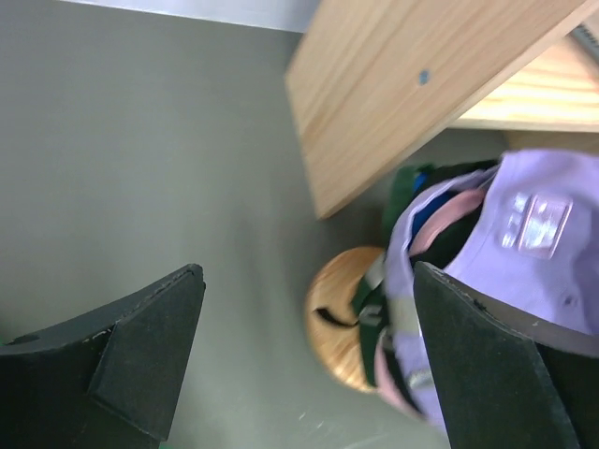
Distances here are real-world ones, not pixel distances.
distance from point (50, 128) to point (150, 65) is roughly 5.0 in
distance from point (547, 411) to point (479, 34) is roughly 8.6 in
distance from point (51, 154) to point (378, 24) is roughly 12.6 in
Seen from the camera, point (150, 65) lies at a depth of 16.1 in.
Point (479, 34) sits 8.4 in from the camera.
